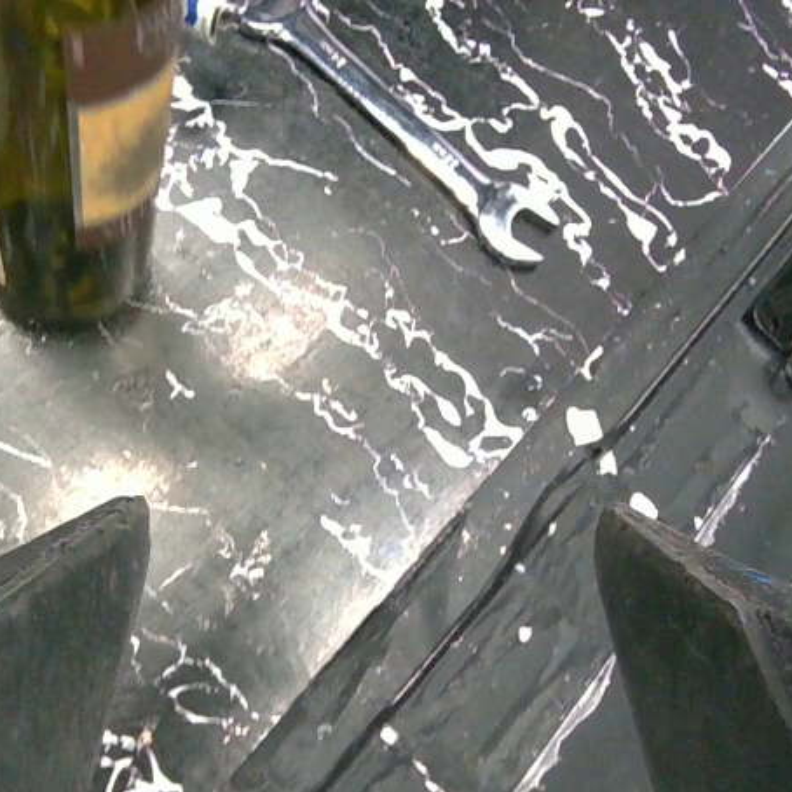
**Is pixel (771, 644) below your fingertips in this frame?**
yes

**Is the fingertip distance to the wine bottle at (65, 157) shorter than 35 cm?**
yes

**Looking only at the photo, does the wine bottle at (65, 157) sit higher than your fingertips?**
yes

